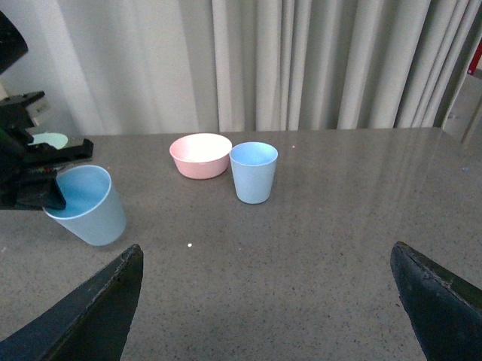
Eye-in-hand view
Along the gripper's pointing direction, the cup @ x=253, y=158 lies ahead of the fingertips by 388 mm.
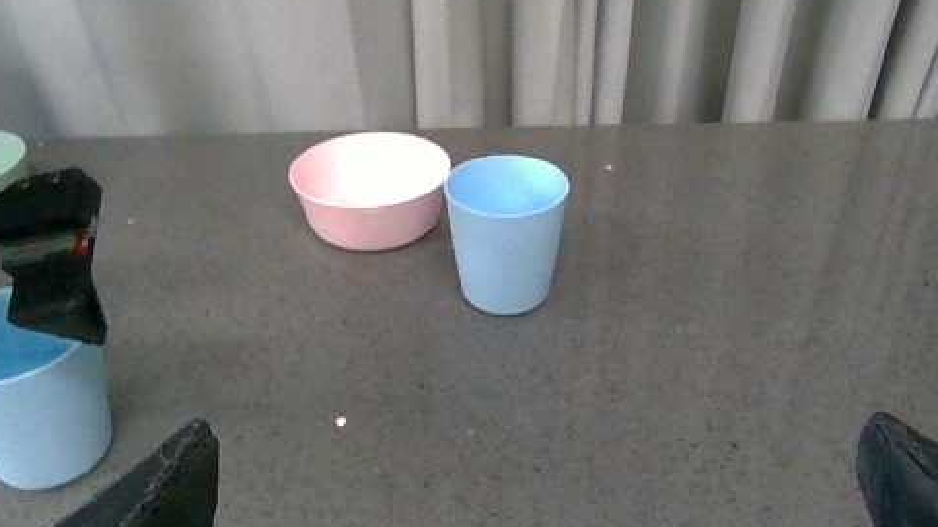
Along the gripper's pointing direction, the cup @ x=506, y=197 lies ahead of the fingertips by 387 mm.
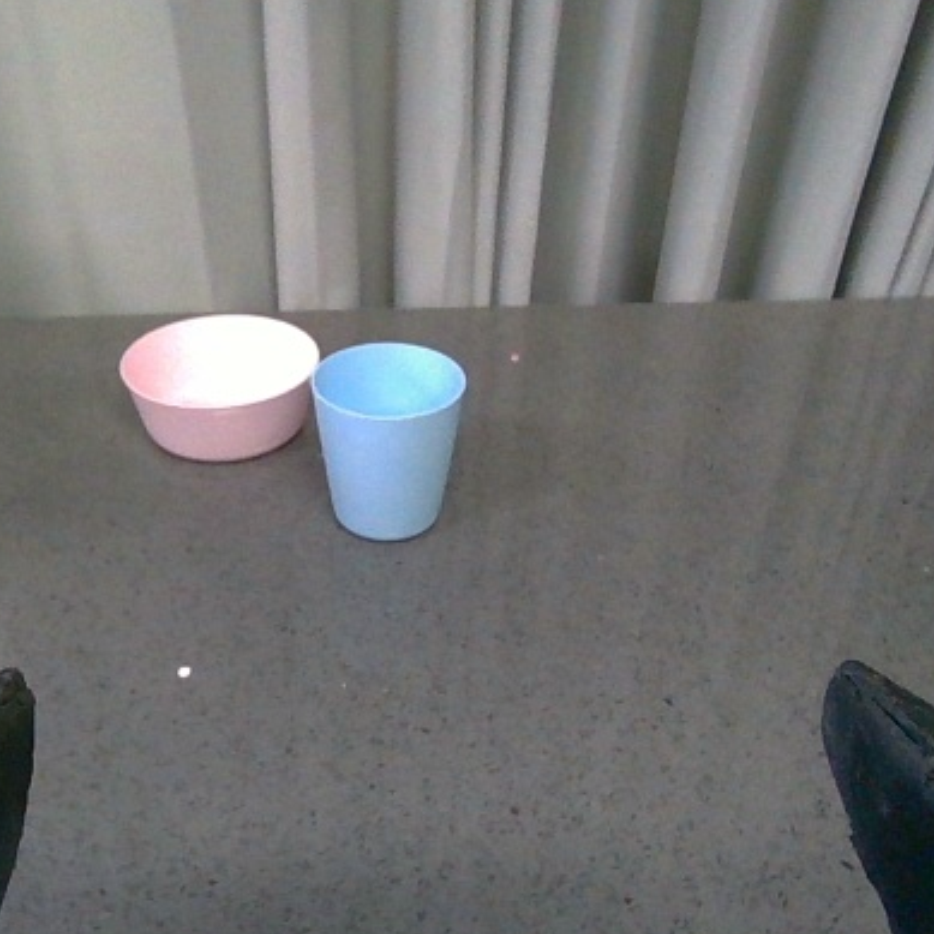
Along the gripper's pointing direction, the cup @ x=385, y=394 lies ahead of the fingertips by 387 mm.
